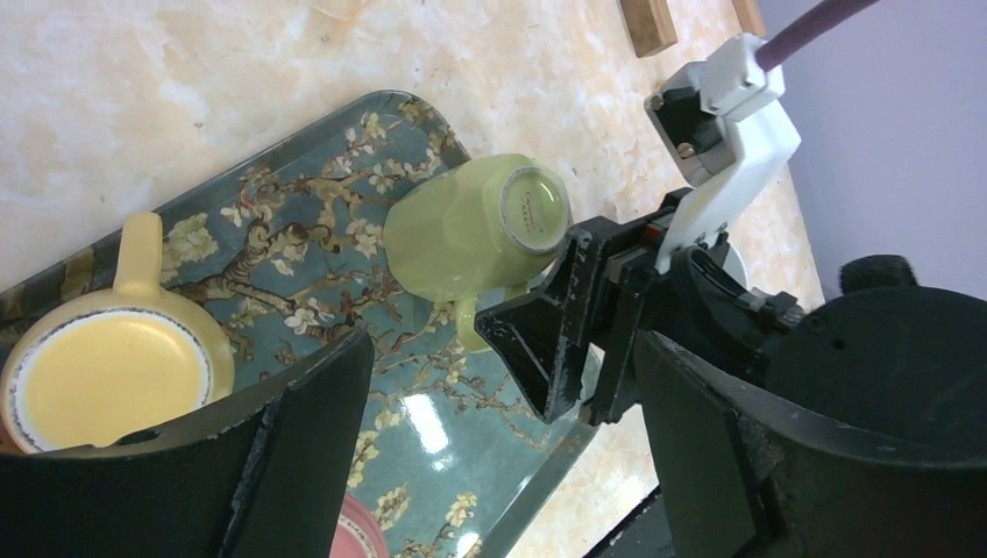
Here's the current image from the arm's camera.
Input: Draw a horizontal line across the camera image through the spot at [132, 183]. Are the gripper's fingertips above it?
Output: no
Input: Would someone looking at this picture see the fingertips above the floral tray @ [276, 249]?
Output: no
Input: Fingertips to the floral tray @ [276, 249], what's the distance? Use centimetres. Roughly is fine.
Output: 20 cm
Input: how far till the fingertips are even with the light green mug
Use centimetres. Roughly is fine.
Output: 11 cm
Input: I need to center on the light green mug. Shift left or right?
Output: left
